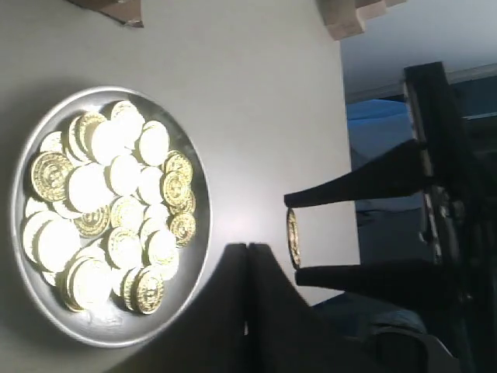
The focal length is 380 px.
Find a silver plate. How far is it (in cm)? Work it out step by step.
Location: (109, 326)
Endpoints: (109, 86), (109, 346)
Apparent span = 346 - 86 = 260 px
Real span: about 19.3 cm
Depth = focal length * real span / apparent span = 380 * 19.3 / 260 = 28.2 cm
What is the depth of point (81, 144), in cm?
27.5
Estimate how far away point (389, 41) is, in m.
1.194
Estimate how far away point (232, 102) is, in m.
0.497
